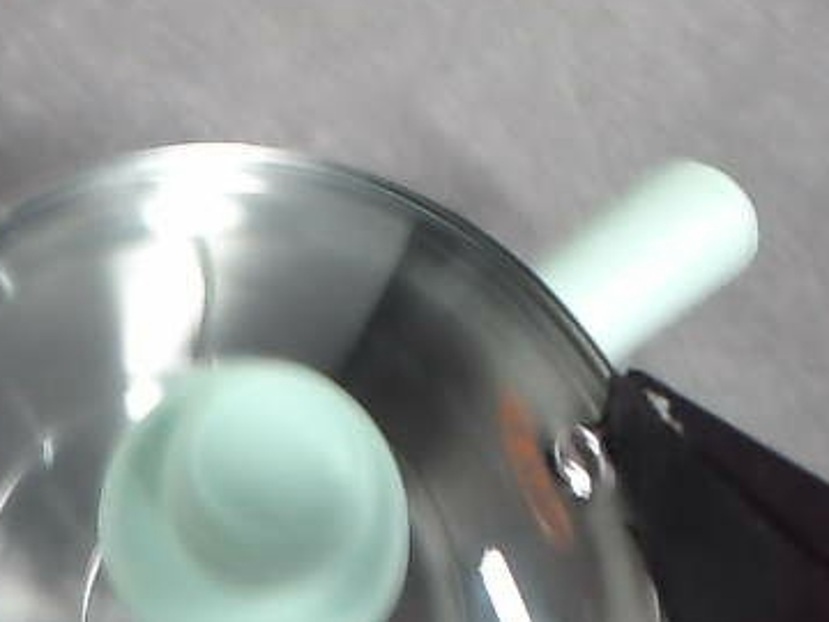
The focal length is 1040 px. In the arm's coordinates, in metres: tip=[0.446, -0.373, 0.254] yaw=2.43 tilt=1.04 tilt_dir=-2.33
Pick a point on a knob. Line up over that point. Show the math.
Knob: at (254, 528)
Where the gripper would land: (269, 503)
Error right in the image ≈ -0.002 m
Error up in the image ≈ -0.003 m
Image right, in the arm's axes = (cos(yaw), sin(yaw)) = (cos(2.43), sin(2.43)) = (-0.757, 0.653)
Image up, in the arm's axes = (-sin(yaw), cos(yaw)) = (-0.653, -0.757)
Move = error right × image right + error up × image up = -0.002 × (-0.757, 0.653) + (-0.003) × (-0.653, -0.757) = (0.003, 0.001) m
Goal = tip + move = (0.446, -0.373) + (0.003, 0.001) = (0.449, -0.372) m
Distance to move = √(0.003² + 0.001²) = 0.003 m
Lined up before moving (within 0.02 m)? 0.003 < 0.02, so yes
